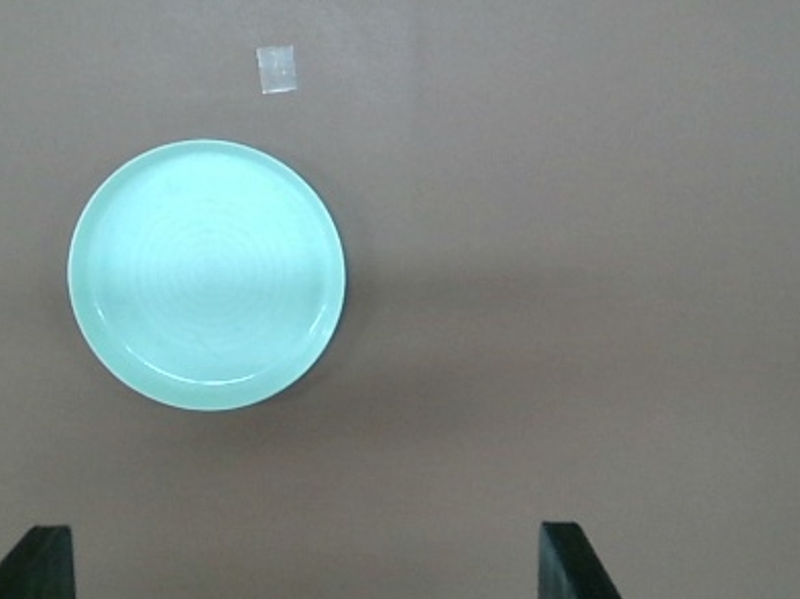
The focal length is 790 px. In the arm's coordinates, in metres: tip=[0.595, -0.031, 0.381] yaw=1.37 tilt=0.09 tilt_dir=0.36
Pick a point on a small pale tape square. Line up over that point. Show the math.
Small pale tape square: at (275, 62)
Going straight down, the gripper lands at: (315, 244)
Gap right in the image ≈ -0.023 m
Gap up in the image ≈ 0.123 m
Image right, in the arm's axes = (cos(yaw), sin(yaw)) = (cos(1.37), sin(1.37)) = (0.199, 0.980)
Image up, in the arm's axes = (-sin(yaw), cos(yaw)) = (-0.980, 0.199)
Move = gap right × image right + gap up × image up = -0.023 × (0.199, 0.980) + 0.123 × (-0.980, 0.199) = (-0.125, 0.002) m
Goal = tip + move = (0.595, -0.031) + (-0.125, 0.002) = (0.470, -0.029) m
Distance to move = √((-0.125)² + 0.002²) = 0.125 m
Lined up before the move (within 0.02 m)? 0.125 ≥ 0.02, so no
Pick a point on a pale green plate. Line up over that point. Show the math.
Pale green plate: at (208, 263)
Going straight down, the gripper lands at: (315, 244)
Gap right in the image ≈ -0.074 m
Gap up in the image ≈ -0.012 m
Image right, in the arm's axes = (cos(yaw), sin(yaw)) = (cos(1.37), sin(1.37)) = (0.199, 0.980)
Image up, in the arm's axes = (-sin(yaw), cos(yaw)) = (-0.980, 0.199)
Move = gap right × image right + gap up × image up = -0.074 × (0.199, 0.980) + (-0.012) × (-0.980, 0.199) = (-0.003, -0.075) m
Goal = tip + move = (0.595, -0.031) + (-0.003, -0.075) = (0.592, -0.106) m
Distance to move = √((-0.003)² + (-0.075)²) = 0.075 m
Lined up before the move (within 0.02 m)? 0.075 ≥ 0.02, so no
